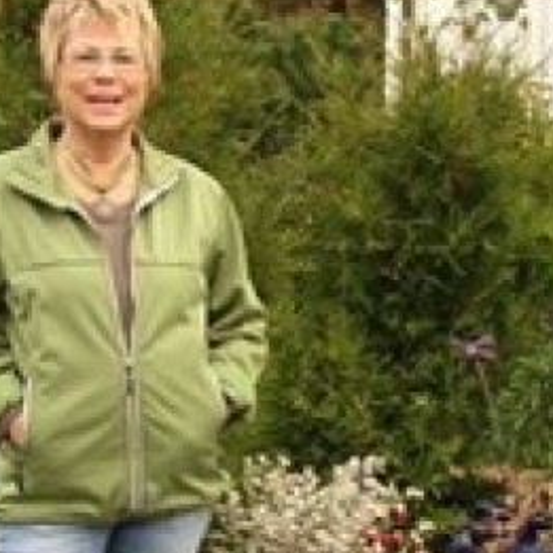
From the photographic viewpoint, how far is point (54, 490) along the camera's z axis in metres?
2.93

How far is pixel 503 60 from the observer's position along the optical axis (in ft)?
16.9

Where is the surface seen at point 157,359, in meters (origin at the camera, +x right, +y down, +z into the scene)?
(-0.20, 0.14, 2.97)

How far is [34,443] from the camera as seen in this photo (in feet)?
9.52

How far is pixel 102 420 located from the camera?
293 centimetres

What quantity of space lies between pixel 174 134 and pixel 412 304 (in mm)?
1564

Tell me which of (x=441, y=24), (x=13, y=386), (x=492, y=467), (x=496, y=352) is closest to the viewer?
(x=13, y=386)

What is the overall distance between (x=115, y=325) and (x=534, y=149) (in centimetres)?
255

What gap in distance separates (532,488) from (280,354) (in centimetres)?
153

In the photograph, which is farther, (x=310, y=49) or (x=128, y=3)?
(x=310, y=49)

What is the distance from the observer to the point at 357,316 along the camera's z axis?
5.01 metres

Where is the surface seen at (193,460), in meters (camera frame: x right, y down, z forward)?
(-0.14, 0.32, 3.04)

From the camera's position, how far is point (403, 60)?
5023mm

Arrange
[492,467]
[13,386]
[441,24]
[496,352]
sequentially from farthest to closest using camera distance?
[441,24]
[496,352]
[492,467]
[13,386]

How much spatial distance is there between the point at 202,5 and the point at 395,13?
733 cm

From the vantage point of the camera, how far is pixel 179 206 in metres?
3.07

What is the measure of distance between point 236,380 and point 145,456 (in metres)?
0.26

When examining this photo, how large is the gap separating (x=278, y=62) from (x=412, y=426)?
300 cm

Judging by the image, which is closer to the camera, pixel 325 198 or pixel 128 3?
pixel 128 3

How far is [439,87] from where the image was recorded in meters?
4.85

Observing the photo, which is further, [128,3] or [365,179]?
[365,179]

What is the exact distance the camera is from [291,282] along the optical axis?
4.59 m

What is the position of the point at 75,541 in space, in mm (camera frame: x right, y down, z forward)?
(-346, 456, 2990)
